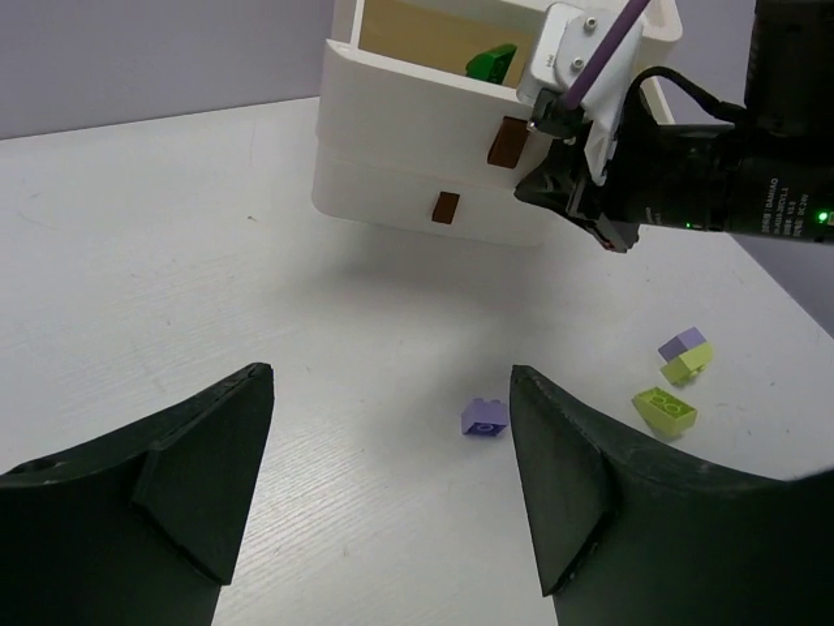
Would nudging the green brick at <490, 65> a little to the left in the camera's view make the gap between the green brick at <490, 65> and the gripper smaller or larger?
[1] larger [2] smaller
2
Would pushing the lime curved brick at <665, 411> to the left, as seen from the camera, move it toward the green brick at <490, 65>?
[1] no [2] yes
2
Which way should the camera pan to push the lime curved brick at <665, 411> further from the centre of the view, left or right?
[1] right [2] left
2
